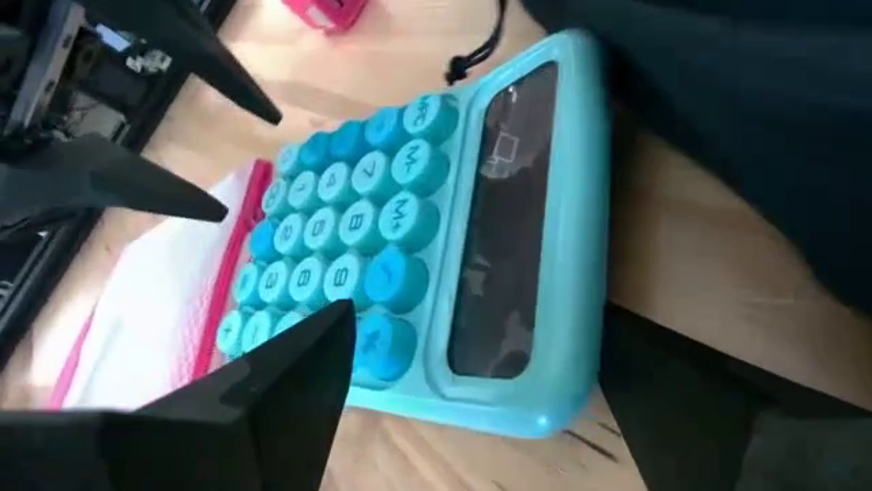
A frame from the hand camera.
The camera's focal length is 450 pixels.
Would the tool's pointing direction hit within 30mm of the teal calculator at (433, 222)? Reply YES or NO.
YES
Say how the jaws should travel, in their own frame, to arrive at the small red charger block at (324, 21). Reply in plain English.
Roughly 77mm to the left, 88mm up and 206mm forward.
Along the viewing direction, how far away is the teal calculator at (433, 222)? Reply in plain English.
It's 129mm away.
